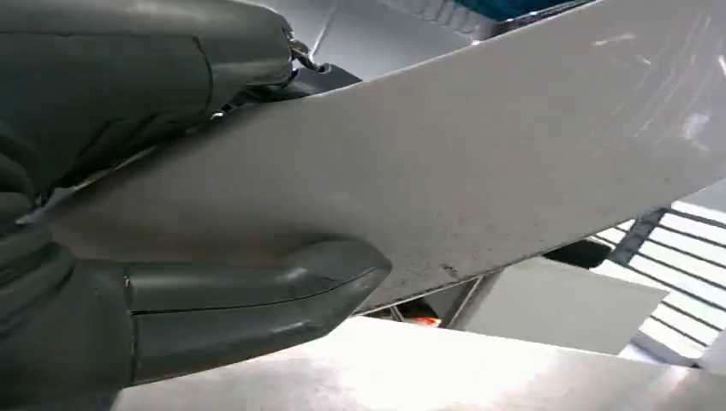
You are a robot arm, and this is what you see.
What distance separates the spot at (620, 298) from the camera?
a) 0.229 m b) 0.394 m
b
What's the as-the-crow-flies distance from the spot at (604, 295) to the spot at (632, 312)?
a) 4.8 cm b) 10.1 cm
a
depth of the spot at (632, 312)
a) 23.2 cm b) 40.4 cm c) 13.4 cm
b
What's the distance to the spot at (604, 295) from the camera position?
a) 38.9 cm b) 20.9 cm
a
